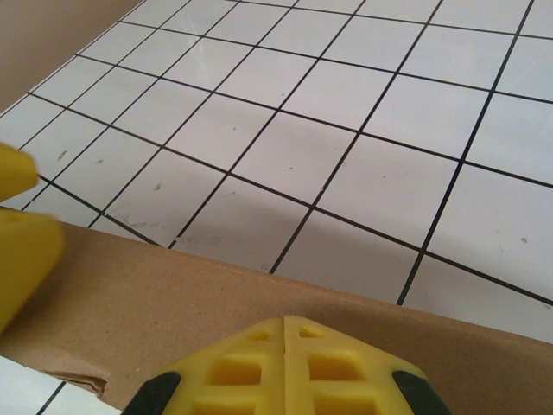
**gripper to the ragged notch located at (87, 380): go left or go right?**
left

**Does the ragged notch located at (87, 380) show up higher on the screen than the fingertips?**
no

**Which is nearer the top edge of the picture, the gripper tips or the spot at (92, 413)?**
the gripper tips

